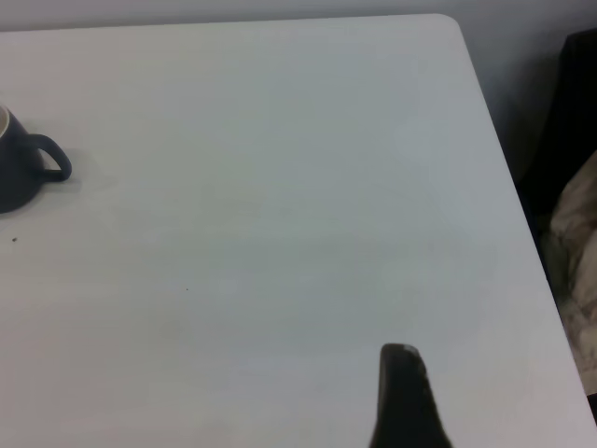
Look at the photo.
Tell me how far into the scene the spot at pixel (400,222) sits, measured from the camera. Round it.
I'd estimate 58 centimeters.
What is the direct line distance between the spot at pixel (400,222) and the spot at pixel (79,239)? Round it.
About 32 centimeters apart.
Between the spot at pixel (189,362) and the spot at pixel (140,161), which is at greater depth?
The more distant is the spot at pixel (140,161).
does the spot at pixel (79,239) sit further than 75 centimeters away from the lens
No.
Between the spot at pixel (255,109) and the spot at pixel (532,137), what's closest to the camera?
It's the spot at pixel (255,109).
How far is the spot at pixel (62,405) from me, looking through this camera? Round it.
It's roughly 48 centimeters from the lens.
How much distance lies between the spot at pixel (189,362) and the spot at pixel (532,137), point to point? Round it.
Approximately 82 centimeters.
